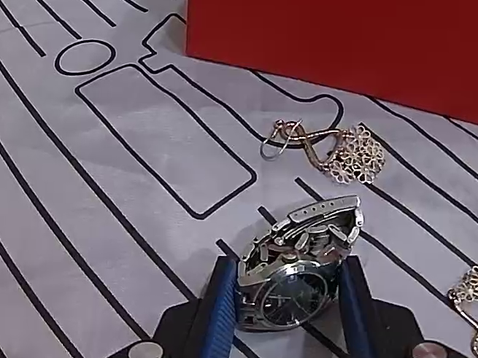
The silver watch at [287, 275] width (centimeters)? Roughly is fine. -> 3 cm
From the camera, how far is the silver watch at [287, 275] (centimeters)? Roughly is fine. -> 12 cm
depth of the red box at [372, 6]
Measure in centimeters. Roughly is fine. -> 15 cm
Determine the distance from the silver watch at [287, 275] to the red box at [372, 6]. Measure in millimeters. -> 99 mm
